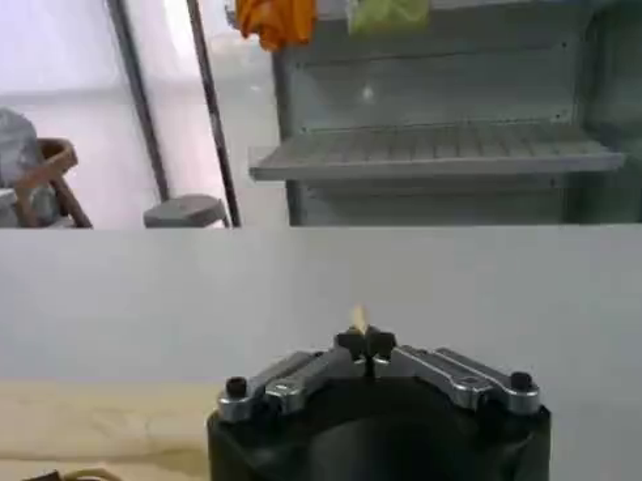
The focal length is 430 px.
### Estimate the real-world distance between the surface at x=29, y=248 and the surface at x=366, y=114.
approx. 3.4 ft

### the depth at the surface at x=411, y=50?
approx. 4.2 ft

### how far away is the surface at x=29, y=248 from the camera in this shot
approx. 2.0 ft

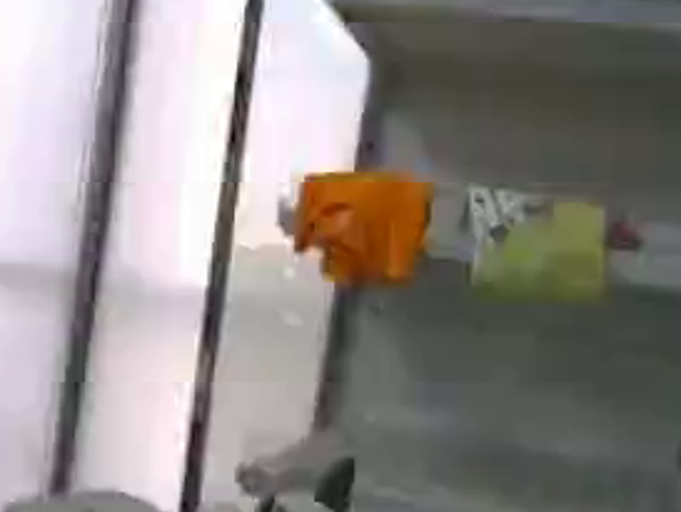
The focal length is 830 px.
### Estimate the real-world distance between the surface at x=365, y=33 and the surface at x=318, y=405.
approx. 2.2 ft

### the depth at the surface at x=86, y=298?
approx. 6.6 ft

### how far away is the surface at x=188, y=355 from the camera in this shot
approx. 6.3 ft

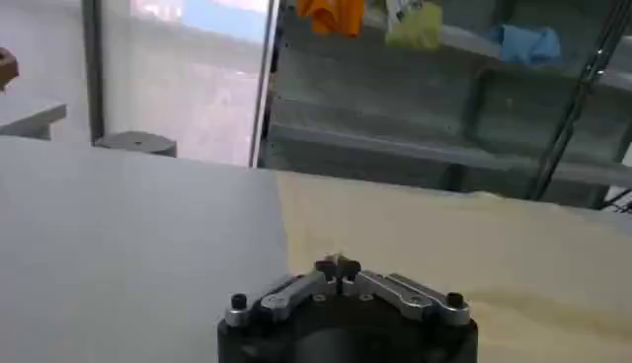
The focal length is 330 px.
### Estimate the real-world distance between the surface at x=593, y=185 and the surface at x=469, y=285.
approx. 6.6 ft

### the depth at the surface at x=53, y=86?
approx. 4.6 ft

### how far away is the surface at x=59, y=42 from the camera in this shot
approx. 4.4 ft

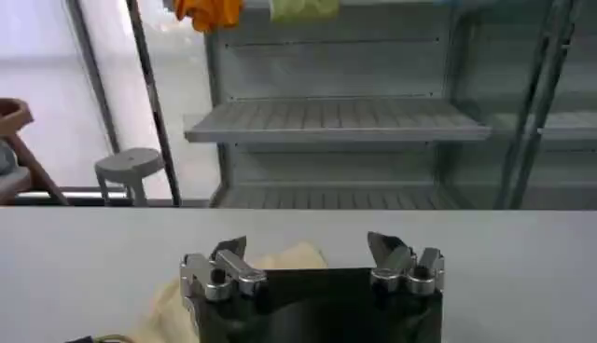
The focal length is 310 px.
### Estimate the real-world distance between the surface at x=571, y=163 and the surface at x=93, y=287.
approx. 4.8 ft

### the depth at the surface at x=33, y=147?
approx. 5.7 ft

### how far away is the surface at x=425, y=100 from the camera in this shot
approx. 3.8 ft

